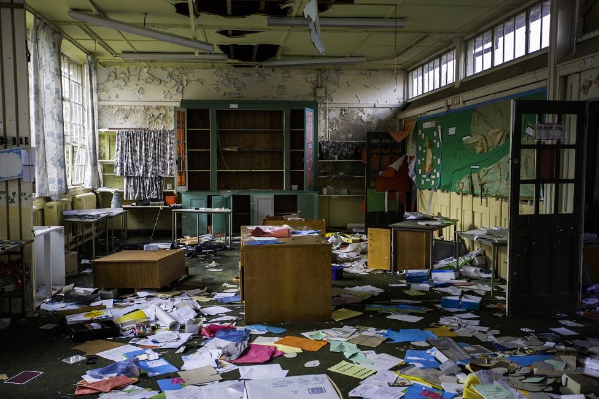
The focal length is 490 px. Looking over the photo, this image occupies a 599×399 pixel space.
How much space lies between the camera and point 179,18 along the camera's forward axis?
730 cm

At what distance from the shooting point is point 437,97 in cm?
894

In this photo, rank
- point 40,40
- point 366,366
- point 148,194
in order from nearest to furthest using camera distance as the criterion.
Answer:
point 366,366 < point 40,40 < point 148,194

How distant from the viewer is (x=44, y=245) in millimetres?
5426

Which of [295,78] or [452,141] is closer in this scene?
[452,141]

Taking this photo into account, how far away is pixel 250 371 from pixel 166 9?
5.38 m

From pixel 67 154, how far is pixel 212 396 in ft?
24.2

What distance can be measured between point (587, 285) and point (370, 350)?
303 centimetres

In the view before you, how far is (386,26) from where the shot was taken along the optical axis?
23.6 ft

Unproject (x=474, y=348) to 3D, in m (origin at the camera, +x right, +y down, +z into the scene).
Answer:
(1.39, 1.19, 3.87)

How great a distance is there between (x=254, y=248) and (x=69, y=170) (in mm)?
6192

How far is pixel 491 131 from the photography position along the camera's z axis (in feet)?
22.3

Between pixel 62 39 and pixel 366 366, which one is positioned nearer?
pixel 366 366

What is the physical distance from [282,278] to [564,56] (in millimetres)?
4096

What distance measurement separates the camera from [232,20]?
7.29 m

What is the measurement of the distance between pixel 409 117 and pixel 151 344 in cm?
771

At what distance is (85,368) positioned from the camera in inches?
139

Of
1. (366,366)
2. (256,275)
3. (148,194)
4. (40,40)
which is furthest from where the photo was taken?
(148,194)

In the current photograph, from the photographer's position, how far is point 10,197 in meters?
4.71

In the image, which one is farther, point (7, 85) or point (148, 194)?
point (148, 194)

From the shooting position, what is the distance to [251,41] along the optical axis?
870 cm

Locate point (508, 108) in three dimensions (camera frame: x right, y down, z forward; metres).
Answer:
(2.78, -1.20, 6.45)

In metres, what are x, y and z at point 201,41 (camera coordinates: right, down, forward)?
(-1.55, -2.51, 7.71)
